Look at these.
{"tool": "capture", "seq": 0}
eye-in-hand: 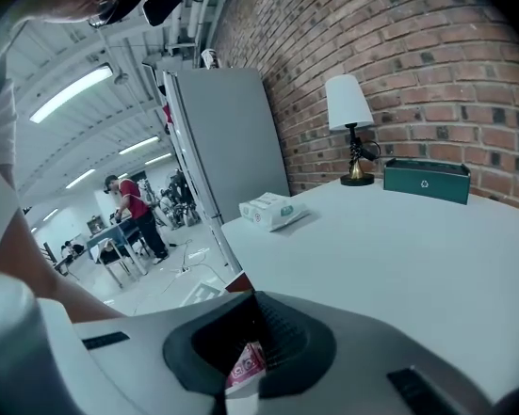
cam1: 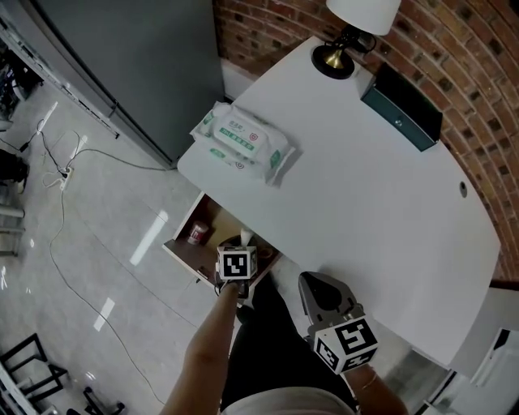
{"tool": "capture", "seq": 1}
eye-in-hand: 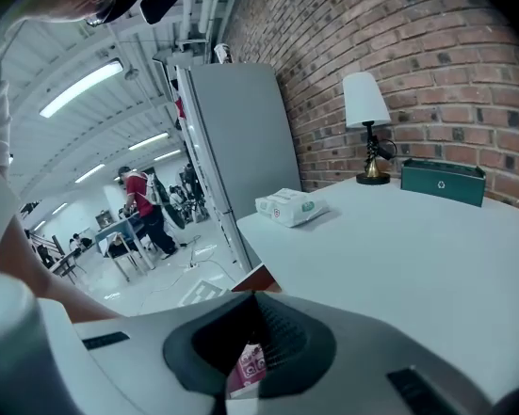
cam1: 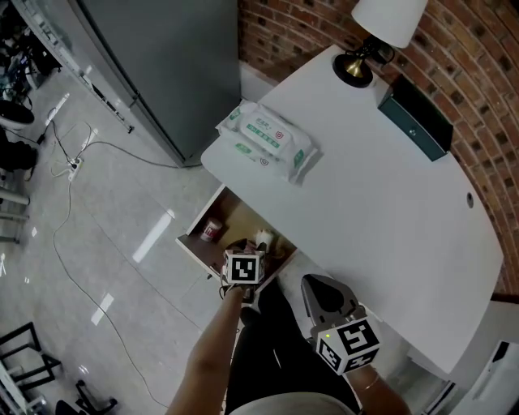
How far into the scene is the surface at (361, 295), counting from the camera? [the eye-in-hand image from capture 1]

around 12.8 cm

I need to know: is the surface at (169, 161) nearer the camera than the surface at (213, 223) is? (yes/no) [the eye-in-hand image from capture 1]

no

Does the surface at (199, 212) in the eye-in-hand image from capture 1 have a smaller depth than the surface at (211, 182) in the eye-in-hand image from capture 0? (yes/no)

no

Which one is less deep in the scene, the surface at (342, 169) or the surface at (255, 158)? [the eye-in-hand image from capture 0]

the surface at (342, 169)

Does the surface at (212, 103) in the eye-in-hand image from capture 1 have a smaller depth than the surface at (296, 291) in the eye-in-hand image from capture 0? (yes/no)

no

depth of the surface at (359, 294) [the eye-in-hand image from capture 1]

around 13.0 cm

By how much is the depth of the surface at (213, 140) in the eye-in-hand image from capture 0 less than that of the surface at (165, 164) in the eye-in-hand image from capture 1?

323.7 cm

